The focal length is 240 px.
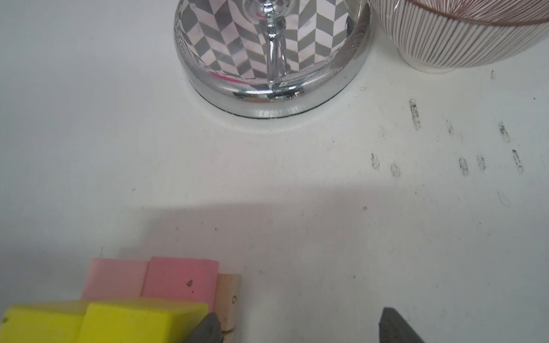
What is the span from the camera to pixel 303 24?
17.4 centimetres

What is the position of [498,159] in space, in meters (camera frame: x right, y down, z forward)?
(0.134, -0.007, 0.135)

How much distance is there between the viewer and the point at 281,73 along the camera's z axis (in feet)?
0.548

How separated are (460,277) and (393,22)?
13.0cm

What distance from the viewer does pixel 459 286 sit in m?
0.113

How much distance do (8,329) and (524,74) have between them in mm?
288

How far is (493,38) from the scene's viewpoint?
0.102 meters

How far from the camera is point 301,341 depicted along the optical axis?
11.6cm

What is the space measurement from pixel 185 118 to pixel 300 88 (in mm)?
87

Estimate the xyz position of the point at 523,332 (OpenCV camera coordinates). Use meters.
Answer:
(0.120, 0.073, 0.101)

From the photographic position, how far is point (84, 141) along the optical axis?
0.192m

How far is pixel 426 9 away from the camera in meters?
0.106

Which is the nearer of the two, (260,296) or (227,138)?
(260,296)

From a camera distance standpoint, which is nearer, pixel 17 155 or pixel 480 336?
pixel 480 336

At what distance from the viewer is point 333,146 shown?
156 millimetres

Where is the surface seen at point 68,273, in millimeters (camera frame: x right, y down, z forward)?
(-124, 59, 152)

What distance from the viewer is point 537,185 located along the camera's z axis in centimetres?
12.6

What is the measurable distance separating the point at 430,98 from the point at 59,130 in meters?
0.271

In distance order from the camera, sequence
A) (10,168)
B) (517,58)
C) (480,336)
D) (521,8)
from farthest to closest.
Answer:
(10,168) > (517,58) > (521,8) > (480,336)

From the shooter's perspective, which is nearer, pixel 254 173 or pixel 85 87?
pixel 254 173

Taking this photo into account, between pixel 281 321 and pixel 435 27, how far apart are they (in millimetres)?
154

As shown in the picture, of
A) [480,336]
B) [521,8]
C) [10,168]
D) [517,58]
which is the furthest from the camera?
[10,168]

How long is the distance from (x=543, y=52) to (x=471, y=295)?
0.167 m
